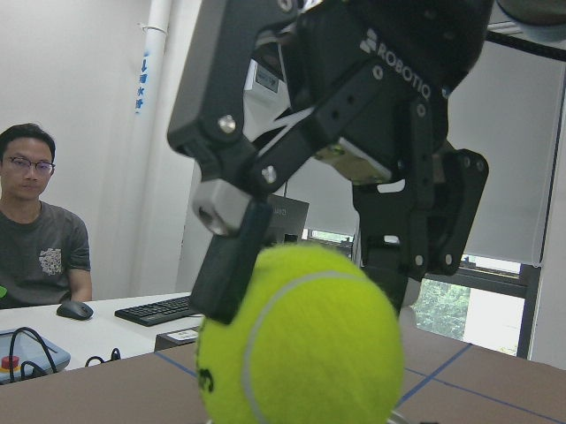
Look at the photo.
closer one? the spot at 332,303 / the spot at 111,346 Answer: The closer one is the spot at 332,303.
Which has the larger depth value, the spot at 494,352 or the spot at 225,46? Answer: The spot at 494,352.
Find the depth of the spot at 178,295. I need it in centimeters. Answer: I'd estimate 165.0 centimetres.
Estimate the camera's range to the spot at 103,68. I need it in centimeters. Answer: Estimated at 257.4 centimetres.
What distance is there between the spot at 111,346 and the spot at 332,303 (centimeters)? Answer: Close to 106.2 centimetres.
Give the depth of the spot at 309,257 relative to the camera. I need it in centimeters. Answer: About 12.8 centimetres.
